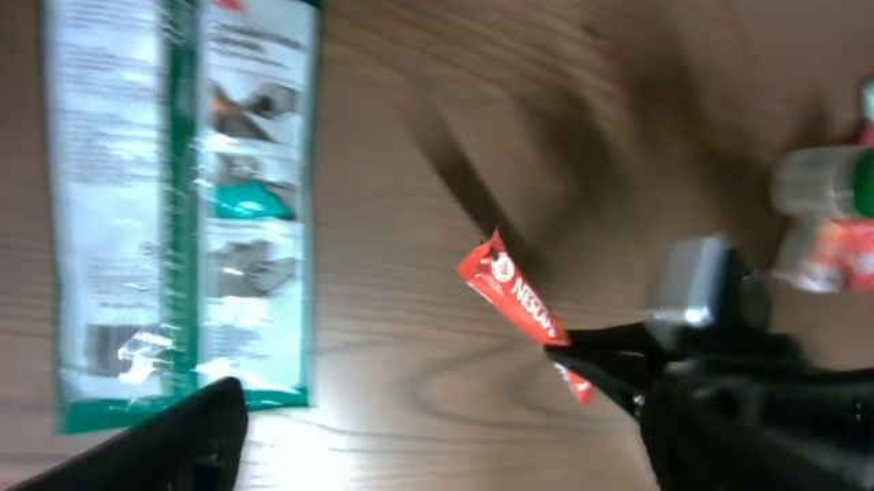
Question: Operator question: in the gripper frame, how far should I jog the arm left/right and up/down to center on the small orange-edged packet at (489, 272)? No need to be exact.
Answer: Right 25 mm, down 38 mm.

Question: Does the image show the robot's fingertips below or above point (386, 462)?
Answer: Above.

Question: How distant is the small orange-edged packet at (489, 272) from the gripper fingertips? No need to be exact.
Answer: 132 mm.

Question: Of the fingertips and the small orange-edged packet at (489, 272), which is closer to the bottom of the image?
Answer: The fingertips.

